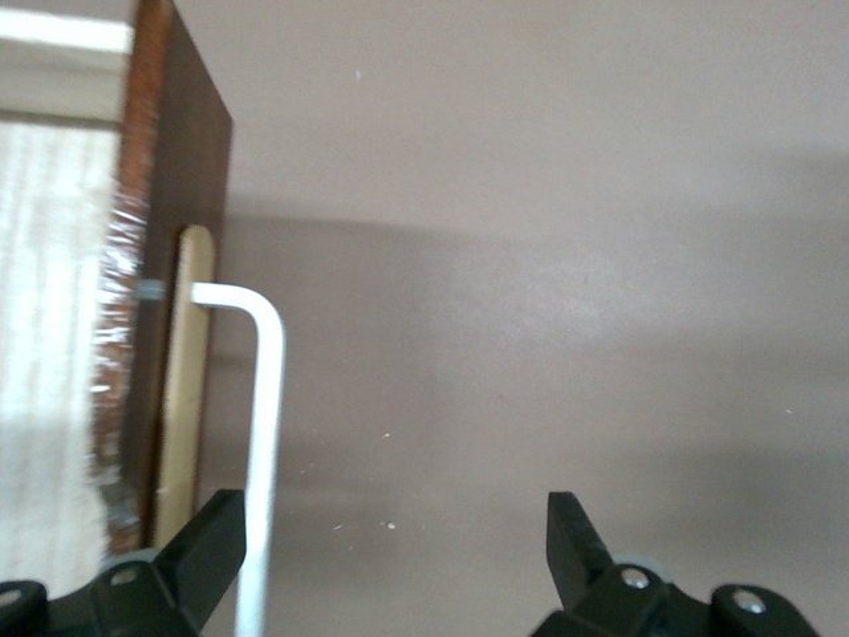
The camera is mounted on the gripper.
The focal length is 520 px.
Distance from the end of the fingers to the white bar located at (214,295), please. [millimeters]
97mm
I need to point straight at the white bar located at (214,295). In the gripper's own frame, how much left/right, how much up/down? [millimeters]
63mm left / 71mm up
